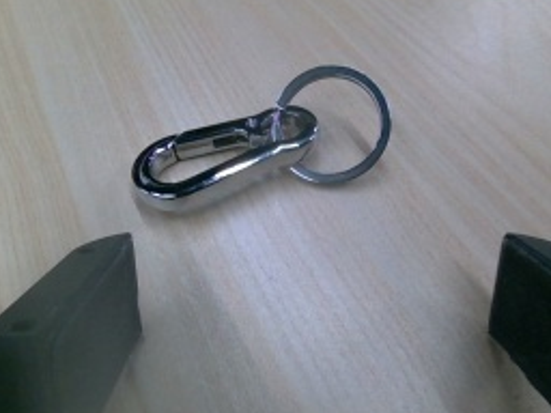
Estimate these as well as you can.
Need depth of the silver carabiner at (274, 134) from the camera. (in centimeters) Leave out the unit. 12.2
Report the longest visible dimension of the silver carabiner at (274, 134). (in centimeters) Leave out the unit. 4.6
